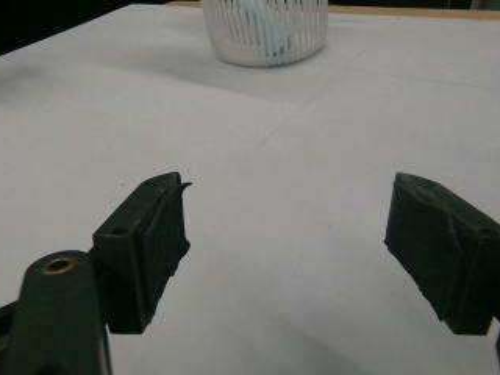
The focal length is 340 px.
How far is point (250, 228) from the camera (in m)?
0.180
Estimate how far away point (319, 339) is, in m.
0.133
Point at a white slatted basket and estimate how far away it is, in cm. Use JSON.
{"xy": [267, 33], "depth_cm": 30.3}
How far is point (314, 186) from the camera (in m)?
0.197
